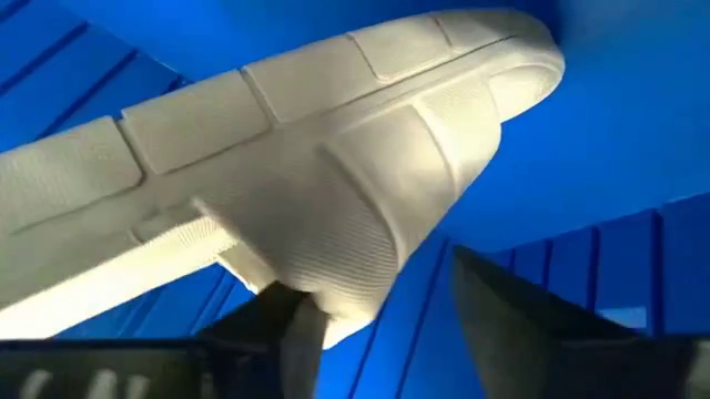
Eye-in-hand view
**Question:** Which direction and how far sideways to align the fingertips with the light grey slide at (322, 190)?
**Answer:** left: 2.0 cm

